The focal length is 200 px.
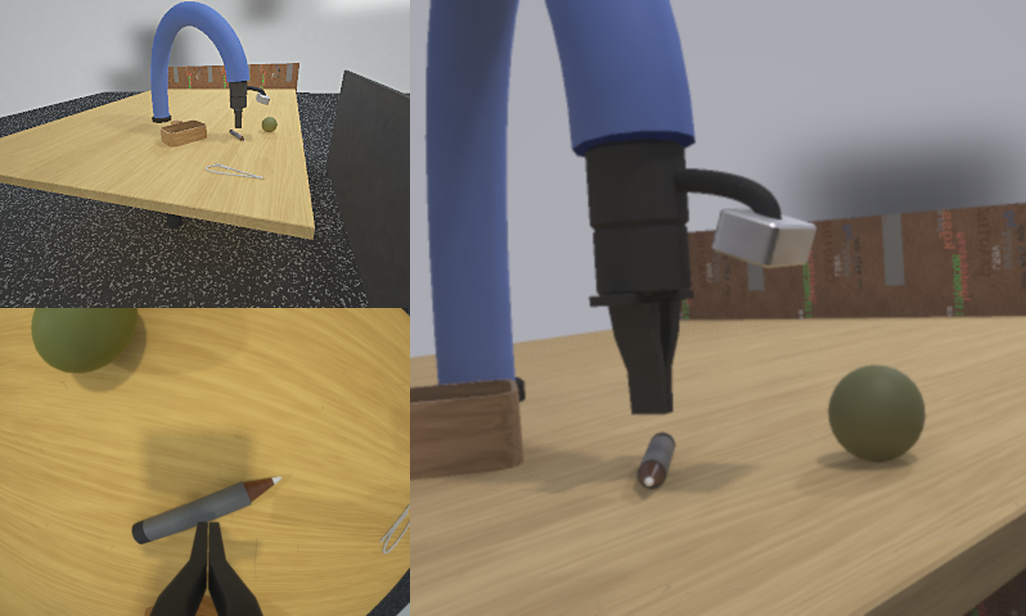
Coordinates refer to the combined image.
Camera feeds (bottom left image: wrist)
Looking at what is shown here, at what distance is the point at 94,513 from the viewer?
0.144 m

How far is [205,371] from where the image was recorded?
111mm

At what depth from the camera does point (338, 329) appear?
98 mm

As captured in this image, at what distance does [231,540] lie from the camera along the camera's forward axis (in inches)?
5.97

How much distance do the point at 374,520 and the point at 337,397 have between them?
0.138 meters

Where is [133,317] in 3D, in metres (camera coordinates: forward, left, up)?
(0.075, 0.033, 0.068)

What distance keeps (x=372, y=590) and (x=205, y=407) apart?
0.378m

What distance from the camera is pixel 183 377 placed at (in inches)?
4.40

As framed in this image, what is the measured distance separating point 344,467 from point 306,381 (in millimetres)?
73

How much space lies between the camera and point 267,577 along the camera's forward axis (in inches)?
6.68

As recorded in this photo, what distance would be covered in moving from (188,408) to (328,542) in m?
0.170

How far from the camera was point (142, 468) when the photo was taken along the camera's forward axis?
5.14 inches

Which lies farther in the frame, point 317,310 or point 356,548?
point 356,548

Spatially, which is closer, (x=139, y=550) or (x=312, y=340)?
(x=312, y=340)

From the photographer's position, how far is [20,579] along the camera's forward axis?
19.8 centimetres

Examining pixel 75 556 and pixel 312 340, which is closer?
pixel 312 340

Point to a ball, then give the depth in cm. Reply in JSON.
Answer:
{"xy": [82, 336], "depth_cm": 6.0}

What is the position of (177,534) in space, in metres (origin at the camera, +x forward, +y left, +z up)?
(0.149, 0.021, -0.055)

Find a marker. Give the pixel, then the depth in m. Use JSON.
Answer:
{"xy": [201, 510], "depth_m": 0.124}
